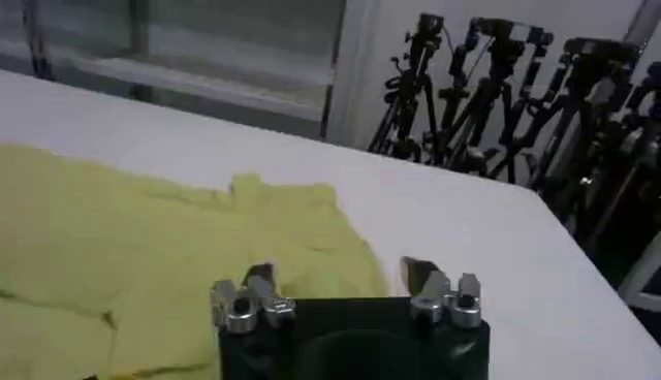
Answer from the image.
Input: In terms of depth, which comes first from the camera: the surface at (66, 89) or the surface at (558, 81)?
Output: The surface at (66, 89).
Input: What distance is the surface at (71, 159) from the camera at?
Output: 17.9 inches.
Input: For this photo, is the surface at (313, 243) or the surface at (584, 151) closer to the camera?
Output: The surface at (313, 243).
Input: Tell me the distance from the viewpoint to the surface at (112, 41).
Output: 52.5 inches.
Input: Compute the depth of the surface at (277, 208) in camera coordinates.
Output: 16.9 inches.
